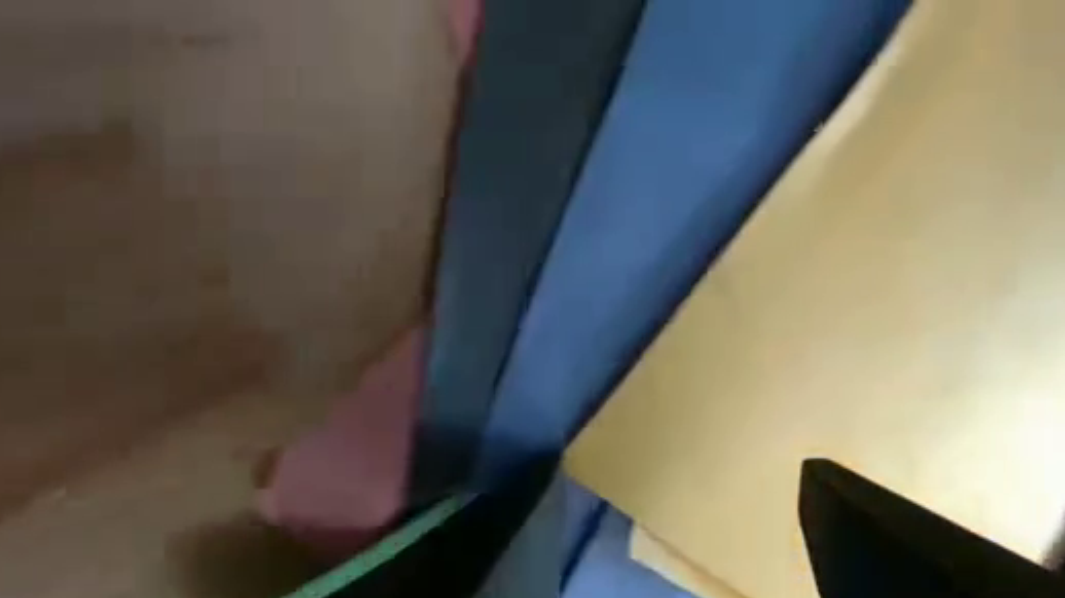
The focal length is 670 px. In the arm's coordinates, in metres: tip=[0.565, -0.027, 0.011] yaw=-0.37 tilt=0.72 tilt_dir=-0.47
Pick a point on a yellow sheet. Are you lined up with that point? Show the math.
Yellow sheet: pixel (815, 356)
Where the gripper would land if lowered straight down: (629, 449)
Error right in the image ≈ 0.053 m
Error up in the image ≈ 0.004 m
Image right, in the arm's axes = (cos(yaw), sin(yaw)) = (cos(-0.37), sin(-0.37)) = (0.932, -0.362)
Image up, in the arm's axes = (-sin(yaw), cos(yaw)) = (0.362, 0.932)
Move = error right × image right + error up × image up = 0.053 × (0.932, -0.362) + 0.004 × (0.362, 0.932) = (0.051, -0.015) m
New position = tip + move = (0.565, -0.027) + (0.051, -0.015) = (0.616, -0.042) m
Length of the move = √(0.051² + (-0.015)²) = 0.053 m
Lined up (within 0.02 m)? 0.053 ≥ 0.02, so no
